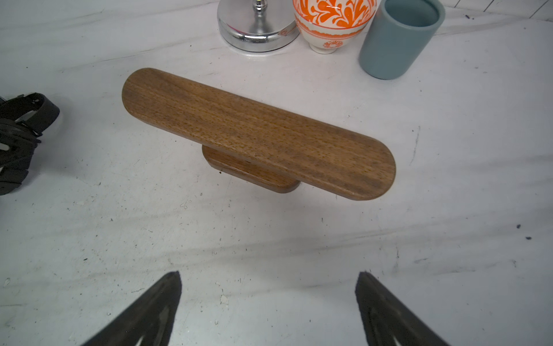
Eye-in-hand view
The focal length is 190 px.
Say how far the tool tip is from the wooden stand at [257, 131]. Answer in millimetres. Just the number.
114
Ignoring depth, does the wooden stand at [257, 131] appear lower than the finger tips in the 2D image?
no
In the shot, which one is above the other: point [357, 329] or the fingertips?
the fingertips
